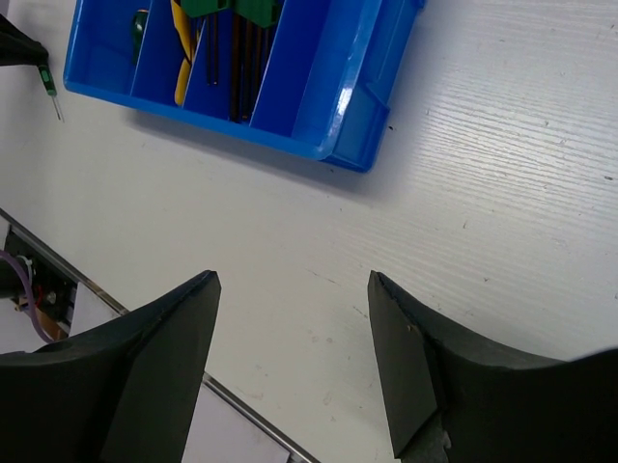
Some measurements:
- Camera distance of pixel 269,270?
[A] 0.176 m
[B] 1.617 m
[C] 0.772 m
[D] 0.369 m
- [D] 0.369 m
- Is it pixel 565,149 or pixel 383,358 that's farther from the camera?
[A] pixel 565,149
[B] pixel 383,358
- [A] pixel 565,149
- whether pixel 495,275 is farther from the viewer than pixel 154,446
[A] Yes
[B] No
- [A] Yes
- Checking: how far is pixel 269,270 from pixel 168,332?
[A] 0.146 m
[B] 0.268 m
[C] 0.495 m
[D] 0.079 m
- [B] 0.268 m
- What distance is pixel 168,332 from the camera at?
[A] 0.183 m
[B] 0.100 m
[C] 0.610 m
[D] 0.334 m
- [B] 0.100 m
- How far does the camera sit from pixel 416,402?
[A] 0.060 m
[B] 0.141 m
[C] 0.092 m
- [C] 0.092 m
